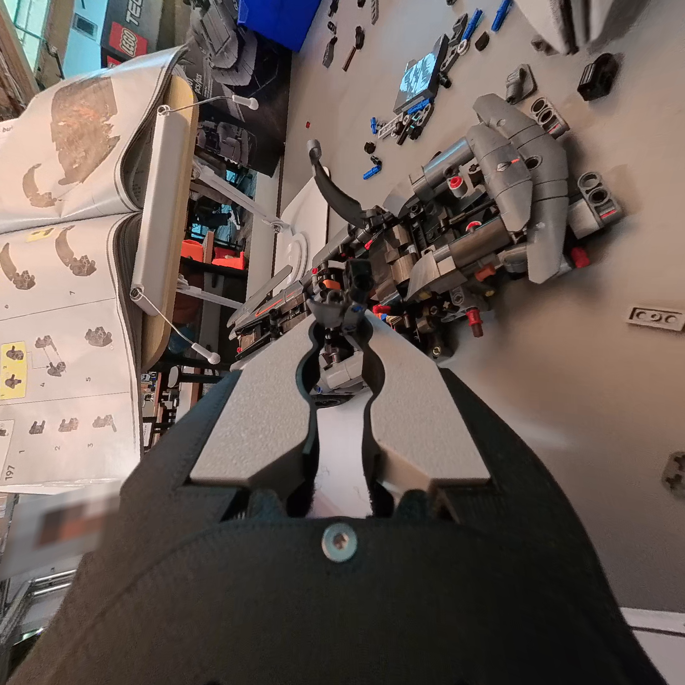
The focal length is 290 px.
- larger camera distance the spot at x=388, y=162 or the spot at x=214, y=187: the spot at x=214, y=187
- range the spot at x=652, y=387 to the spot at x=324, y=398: 19.9 centimetres
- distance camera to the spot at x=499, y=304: 16.4 centimetres
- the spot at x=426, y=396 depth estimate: 8.4 centimetres
